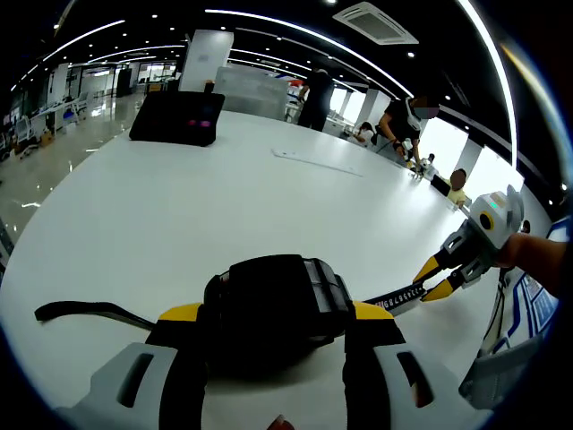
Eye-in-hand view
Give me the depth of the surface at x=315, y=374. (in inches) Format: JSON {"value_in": 4.6}
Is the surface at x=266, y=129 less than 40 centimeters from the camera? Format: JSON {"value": false}
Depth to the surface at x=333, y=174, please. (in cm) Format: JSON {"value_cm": 49.8}
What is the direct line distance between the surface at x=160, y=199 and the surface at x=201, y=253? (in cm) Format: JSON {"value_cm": 11.4}
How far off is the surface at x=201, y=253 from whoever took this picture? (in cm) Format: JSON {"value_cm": 18.4}
